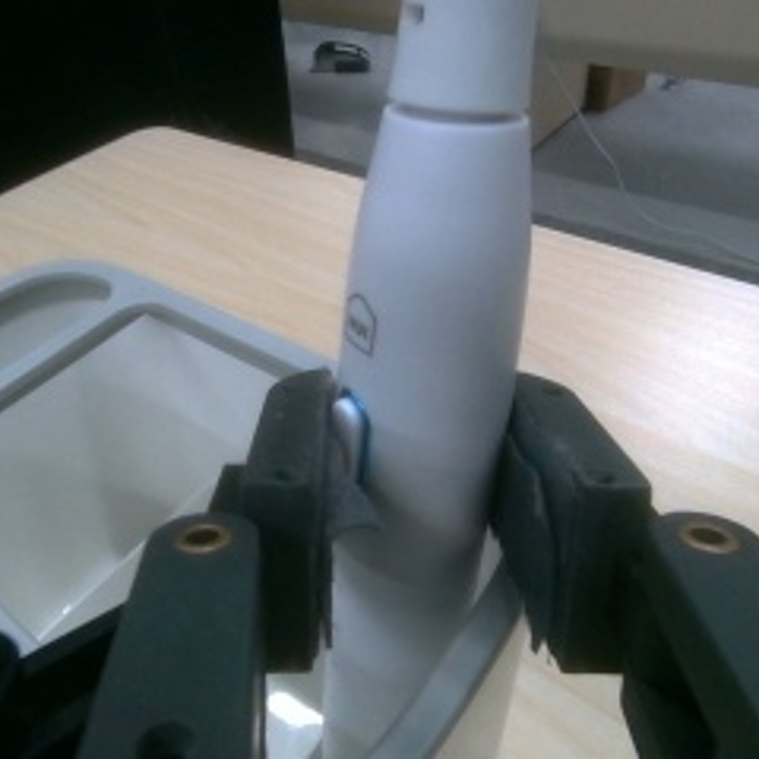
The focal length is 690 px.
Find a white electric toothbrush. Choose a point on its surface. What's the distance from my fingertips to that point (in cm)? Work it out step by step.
Where the fingertips would meet: pixel (404, 419), depth: about 11.2 cm
White electric toothbrush: pixel (438, 283), depth: about 7.8 cm
Forward = object depth - fingertip depth = 7.8 - 11.2 = -3.4 cm
Right of the fingertips: about 0.1 cm
Down from the fingertips: about -1.7 cm
Distance = sqrt(forward^2 + right^2 + down^2) = sqrt((-3.4)^2 + 0.1^2 + (-1.7)^2) = 3.8 cm
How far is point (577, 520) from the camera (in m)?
0.072
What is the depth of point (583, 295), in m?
0.333
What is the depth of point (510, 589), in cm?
8.3
